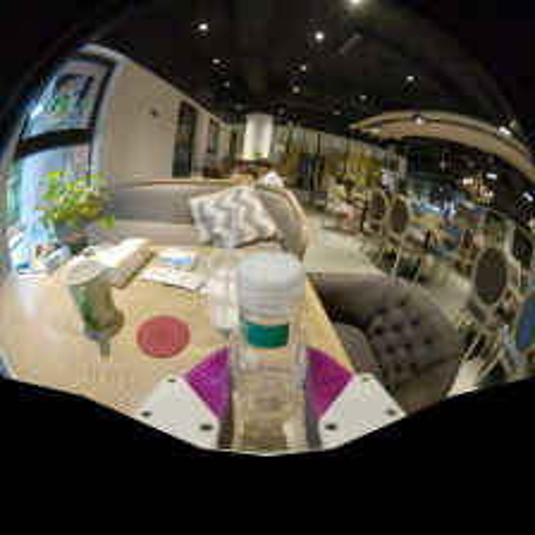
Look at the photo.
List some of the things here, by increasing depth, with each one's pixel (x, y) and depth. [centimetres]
- red round coaster: [161, 337], 27.7 cm
- white tissue box: [120, 261], 36.2 cm
- white tissue box: [185, 261], 46.2 cm
- dark tufted armchair: [388, 328], 62.2 cm
- gray zigzag pillow: [254, 223], 120.7 cm
- gray sofa: [158, 211], 136.7 cm
- round back chair: [400, 213], 199.7 cm
- round back chair: [431, 218], 242.9 cm
- round back chair: [378, 201], 246.7 cm
- round back chair: [333, 199], 365.6 cm

